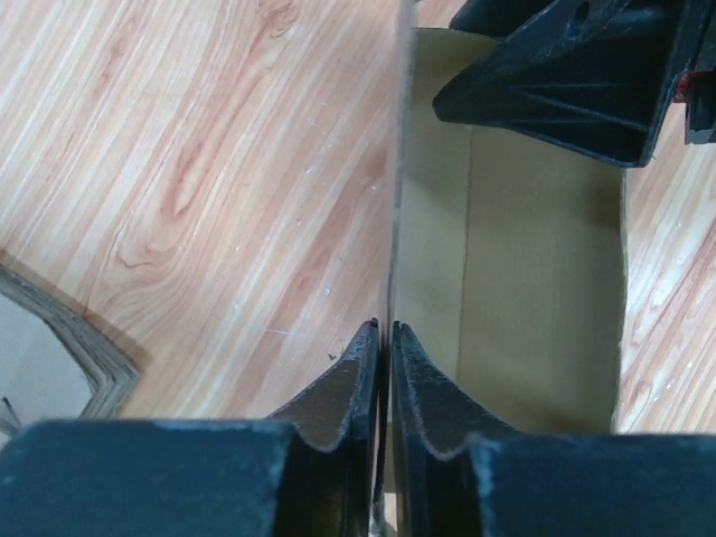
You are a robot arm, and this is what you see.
Give me the range from the camera to the surface at (662, 283). Measure in centimetres. No need to be exact.
Approximately 28 centimeters

How far does the surface at (19, 173) lie from the point of view of this shot, in centimetres? No need to be exact.
Approximately 32 centimeters

which is deeper the surface at (418, 379) or the surface at (445, 180)
The surface at (445, 180)

which one is more distant the surface at (345, 406) or the surface at (300, 245)
The surface at (300, 245)

Could you check if the surface at (693, 290) is closer to the camera than 51 centimeters?
Yes

